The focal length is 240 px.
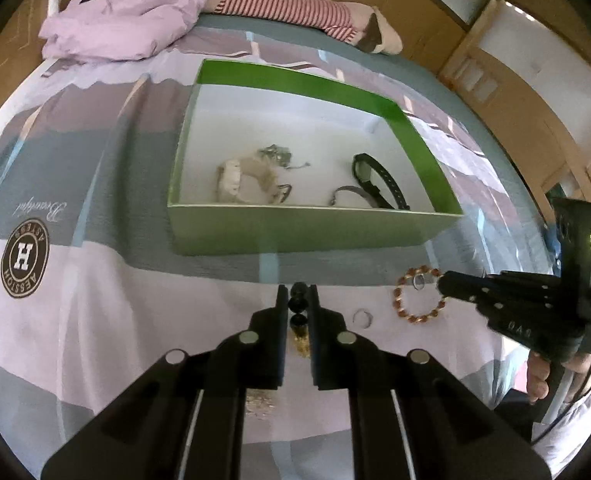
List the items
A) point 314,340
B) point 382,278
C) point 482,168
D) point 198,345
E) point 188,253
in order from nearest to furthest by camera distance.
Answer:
point 314,340 → point 198,345 → point 188,253 → point 382,278 → point 482,168

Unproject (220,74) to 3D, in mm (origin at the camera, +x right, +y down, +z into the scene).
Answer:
(-87, -191, 216)

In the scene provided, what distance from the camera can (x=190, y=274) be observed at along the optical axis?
17.2 cm

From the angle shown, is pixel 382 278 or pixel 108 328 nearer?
pixel 108 328

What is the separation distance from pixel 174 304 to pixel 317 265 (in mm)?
125

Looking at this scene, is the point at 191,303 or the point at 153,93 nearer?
the point at 191,303

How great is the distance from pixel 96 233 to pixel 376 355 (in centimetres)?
19.1

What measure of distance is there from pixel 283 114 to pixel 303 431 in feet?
1.156

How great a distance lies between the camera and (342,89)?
26.6cm

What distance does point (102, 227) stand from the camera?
0.136 metres

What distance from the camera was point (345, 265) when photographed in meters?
0.221

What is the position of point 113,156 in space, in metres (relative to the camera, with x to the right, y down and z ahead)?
(-0.171, -0.076, 0.164)

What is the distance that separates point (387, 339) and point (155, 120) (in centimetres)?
35.1

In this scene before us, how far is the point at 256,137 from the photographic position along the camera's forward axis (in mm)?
259

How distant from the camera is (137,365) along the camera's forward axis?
118 millimetres

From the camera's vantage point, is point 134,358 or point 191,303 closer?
point 134,358

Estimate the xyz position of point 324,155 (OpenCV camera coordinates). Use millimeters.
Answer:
(36, -106, 283)

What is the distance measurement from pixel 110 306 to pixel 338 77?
0.557 m

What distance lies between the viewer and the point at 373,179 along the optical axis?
0.293m

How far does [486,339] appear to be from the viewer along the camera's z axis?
0.797ft

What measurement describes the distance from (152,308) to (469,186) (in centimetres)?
58.3

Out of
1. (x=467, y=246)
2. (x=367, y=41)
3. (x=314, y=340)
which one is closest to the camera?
(x=314, y=340)

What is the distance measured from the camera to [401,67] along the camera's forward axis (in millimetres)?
790
